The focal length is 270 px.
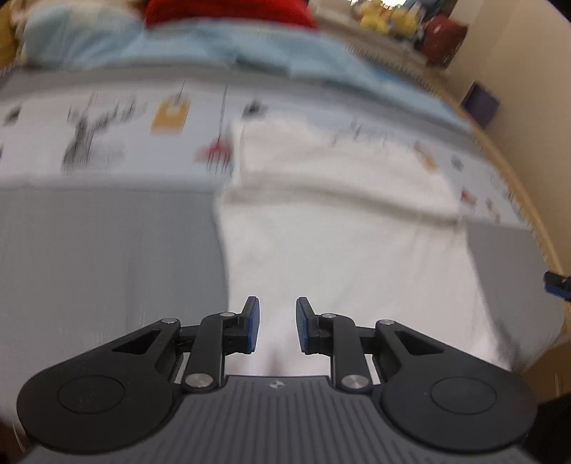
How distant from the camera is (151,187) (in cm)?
33.3

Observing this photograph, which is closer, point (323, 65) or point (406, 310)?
point (406, 310)

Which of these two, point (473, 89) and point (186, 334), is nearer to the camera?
point (186, 334)

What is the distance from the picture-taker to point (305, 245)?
34.0cm

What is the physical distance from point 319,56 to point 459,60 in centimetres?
113.3

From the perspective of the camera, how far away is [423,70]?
115.3 centimetres

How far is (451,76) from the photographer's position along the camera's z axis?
111.6 centimetres

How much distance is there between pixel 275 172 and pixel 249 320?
31.6cm

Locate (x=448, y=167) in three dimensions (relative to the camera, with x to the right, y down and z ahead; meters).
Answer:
(0.478, -0.204, 0.622)

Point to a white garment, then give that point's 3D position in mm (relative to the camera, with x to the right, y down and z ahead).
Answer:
(342, 221), at (91, -26, 380)

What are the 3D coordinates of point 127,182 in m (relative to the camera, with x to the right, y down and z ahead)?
(-0.215, -0.082, 0.327)

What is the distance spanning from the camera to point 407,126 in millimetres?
677

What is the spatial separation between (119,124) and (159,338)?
1.516ft

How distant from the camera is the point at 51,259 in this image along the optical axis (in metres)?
0.238

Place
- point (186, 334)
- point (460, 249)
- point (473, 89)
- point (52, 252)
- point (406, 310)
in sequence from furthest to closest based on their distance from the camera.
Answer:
point (473, 89), point (460, 249), point (406, 310), point (52, 252), point (186, 334)

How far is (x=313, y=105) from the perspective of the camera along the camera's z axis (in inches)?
22.75

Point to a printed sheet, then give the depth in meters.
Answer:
[106, 135], 0.364 meters

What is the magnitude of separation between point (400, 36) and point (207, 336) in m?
1.705

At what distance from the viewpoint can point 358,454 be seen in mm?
37
